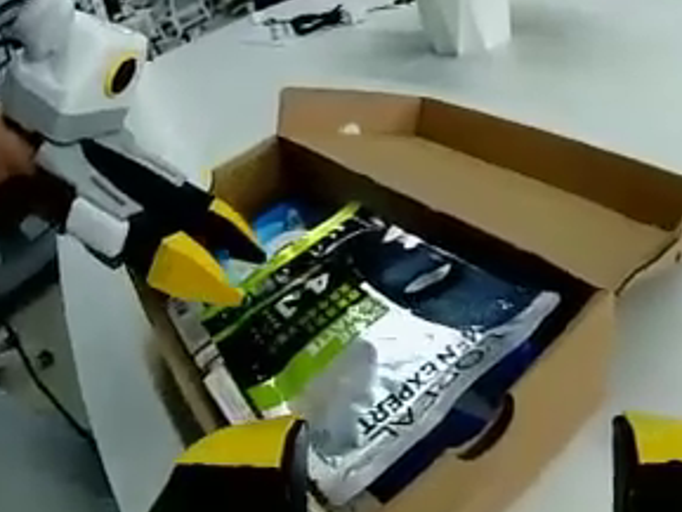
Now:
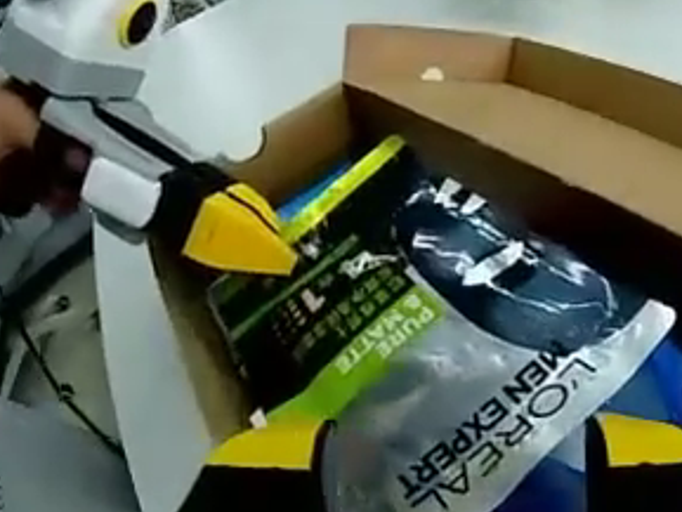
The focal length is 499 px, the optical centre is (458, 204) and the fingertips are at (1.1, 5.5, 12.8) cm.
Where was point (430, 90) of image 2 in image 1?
[348, 142]
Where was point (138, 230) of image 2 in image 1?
[111, 259]
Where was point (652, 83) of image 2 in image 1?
[530, 133]
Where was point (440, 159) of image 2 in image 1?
[356, 196]
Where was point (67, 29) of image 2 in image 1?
[64, 89]
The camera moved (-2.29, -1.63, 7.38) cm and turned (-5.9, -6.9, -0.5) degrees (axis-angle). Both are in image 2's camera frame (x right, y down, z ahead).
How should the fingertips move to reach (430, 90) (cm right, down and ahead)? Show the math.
In image 1: (348, 142)
Lens distortion: too large to triangulate
Estimated depth ~ 32.0 cm
Right of the camera = (x - centre x) * depth / focal length = (430 - 458) * 32.0 / 499 = -1.8 cm
Down from the camera = (y - centre y) * depth / focal length = (90 - 204) * 32.0 / 499 = -7.3 cm
Offset = (right, down, depth) - fingertips = (-1.8, -7.3, 32.0) - (1.1, 5.5, 12.8) = (-2.9, -12.8, 19.2) cm
Would the fingertips close on that exact spot? no
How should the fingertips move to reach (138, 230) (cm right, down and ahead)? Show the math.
In image 1: (111, 259)
Lens distortion: too large to triangulate
Estimated depth ~ 17.5 cm
Right of the camera ~ -13.2 cm
Down from the camera ~ 1.1 cm
Offset = (right, down, depth) - fingertips = (-13.2, 1.1, 17.5) - (1.1, 5.5, 12.8) = (-14.3, -4.4, 4.7) cm
Would the fingertips close on that exact spot? no
